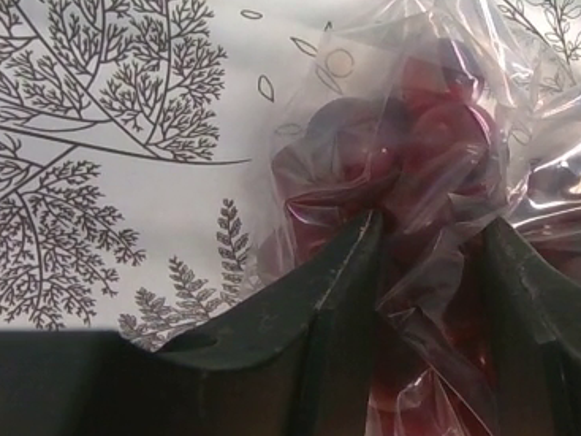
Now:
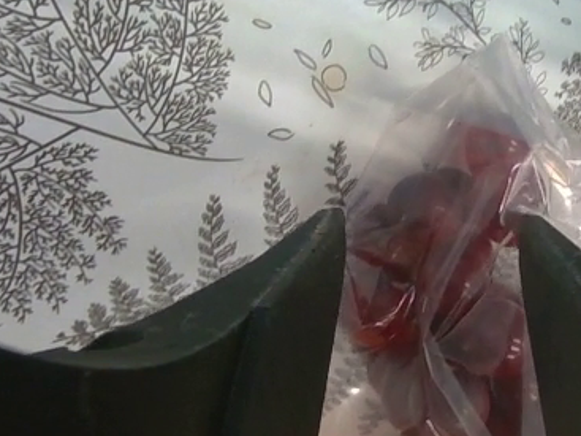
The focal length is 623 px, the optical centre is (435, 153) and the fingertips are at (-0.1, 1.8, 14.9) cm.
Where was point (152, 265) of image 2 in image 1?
[175, 273]
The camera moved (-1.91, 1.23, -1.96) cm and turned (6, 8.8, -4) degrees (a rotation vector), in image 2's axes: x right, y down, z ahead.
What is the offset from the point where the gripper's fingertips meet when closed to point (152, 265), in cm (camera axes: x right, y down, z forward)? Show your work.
Match in image 1: (175, 273)
Lens distortion: small
Without the rotation = (175, 273) rotated by (-6, -8.8, 4) degrees = (34, 331)
Shift in x = 34 - 152 = -118 px
Pixels from centre = 34 - 435 = -401 px
Depth = (focal length · move right - pixels from centre · move ahead) / shift = (623 · (-1.91) - (-401) · (-1.96)) / (-118) = (-1189.93 - 785.96) / (-118) = -1975.89 / (-118) = 16.7 cm
Right of the camera = (x - centre x) · depth / focal length = (152 - 435) · 16.7 / 623 = -7.6 cm
Down from the camera = (y - centre y) · depth / focal length = (265 - 153) · 16.7 / 623 = 3.0 cm
Offset = (right, down, depth) - fingertips = (-7.6, 3.0, 16.7) - (-0.1, 1.8, 14.9) = (-7.5, 1.2, 1.8) cm
Would the fingertips close on that exact spot? no
